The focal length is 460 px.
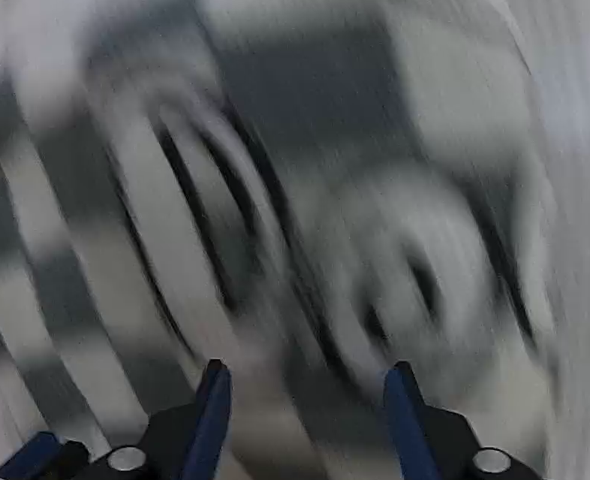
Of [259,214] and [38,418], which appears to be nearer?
[259,214]

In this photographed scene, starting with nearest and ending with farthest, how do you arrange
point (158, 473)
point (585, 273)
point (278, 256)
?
1. point (158, 473)
2. point (585, 273)
3. point (278, 256)

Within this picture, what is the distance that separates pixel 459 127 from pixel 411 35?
0.156 ft

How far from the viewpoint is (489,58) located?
0.18 metres

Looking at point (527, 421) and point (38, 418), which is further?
point (38, 418)

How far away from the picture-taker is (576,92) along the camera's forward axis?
6.70 inches

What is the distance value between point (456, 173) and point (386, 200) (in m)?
0.03

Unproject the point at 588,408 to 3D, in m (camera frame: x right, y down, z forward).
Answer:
(0.141, 0.079, 0.181)

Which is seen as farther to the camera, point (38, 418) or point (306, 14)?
point (38, 418)

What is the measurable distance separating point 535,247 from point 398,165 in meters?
0.07

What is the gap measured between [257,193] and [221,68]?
0.07 m

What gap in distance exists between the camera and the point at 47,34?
0.28 meters

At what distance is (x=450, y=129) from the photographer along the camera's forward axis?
0.19m

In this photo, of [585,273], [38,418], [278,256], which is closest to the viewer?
[585,273]

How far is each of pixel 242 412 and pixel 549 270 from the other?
173 millimetres

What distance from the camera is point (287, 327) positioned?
225 millimetres

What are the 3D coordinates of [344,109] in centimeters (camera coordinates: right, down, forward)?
(2.2, -6.0, 20.6)

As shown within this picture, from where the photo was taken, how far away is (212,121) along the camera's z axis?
230mm

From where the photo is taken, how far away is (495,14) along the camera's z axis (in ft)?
0.58

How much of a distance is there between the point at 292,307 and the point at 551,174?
5.32 inches

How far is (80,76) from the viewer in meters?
0.26

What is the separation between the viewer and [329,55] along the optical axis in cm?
20.6

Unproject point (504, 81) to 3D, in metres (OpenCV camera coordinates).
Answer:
(0.090, -0.070, 0.180)
